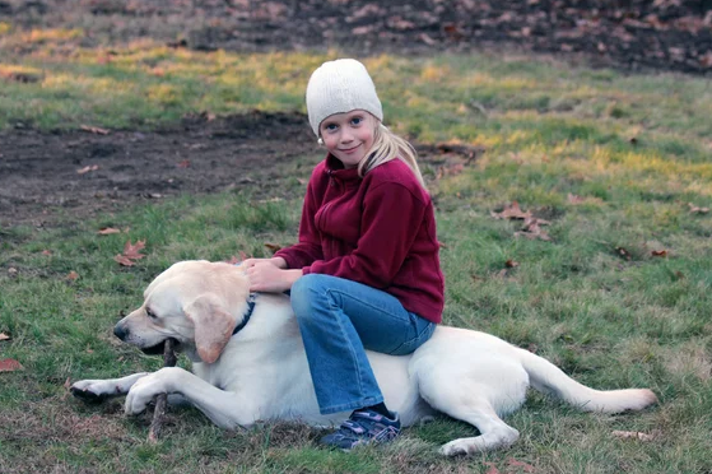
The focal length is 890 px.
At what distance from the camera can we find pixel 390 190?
4.05 m

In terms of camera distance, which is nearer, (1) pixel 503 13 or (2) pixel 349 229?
(2) pixel 349 229

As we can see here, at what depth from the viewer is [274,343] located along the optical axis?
410 cm

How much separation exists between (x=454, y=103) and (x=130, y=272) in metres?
6.22

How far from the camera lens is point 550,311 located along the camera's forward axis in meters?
5.61

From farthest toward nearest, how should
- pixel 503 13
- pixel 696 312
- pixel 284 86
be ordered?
pixel 503 13, pixel 284 86, pixel 696 312

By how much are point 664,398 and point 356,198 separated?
6.10ft

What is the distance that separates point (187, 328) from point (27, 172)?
466 cm

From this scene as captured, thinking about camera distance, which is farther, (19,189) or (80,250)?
(19,189)

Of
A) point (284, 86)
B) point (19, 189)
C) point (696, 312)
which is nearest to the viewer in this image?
point (696, 312)

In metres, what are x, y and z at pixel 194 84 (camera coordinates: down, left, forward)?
(-1.92, 2.04, 11.18)

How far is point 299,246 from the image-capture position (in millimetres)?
4632

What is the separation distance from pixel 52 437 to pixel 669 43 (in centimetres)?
1369

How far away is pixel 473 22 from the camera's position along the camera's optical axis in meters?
15.7

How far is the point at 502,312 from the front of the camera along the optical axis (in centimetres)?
558

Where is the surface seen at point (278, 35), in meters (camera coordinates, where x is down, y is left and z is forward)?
(-3.25, 1.25, 14.30)

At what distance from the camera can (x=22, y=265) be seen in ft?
19.6

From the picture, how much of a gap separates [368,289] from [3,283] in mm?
2741

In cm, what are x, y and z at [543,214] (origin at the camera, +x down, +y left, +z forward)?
(-19, -159, 752)

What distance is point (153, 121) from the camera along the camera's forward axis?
32.2 feet

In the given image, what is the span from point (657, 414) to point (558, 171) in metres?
4.56

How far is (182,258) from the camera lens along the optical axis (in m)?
6.23

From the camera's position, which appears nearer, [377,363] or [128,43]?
[377,363]
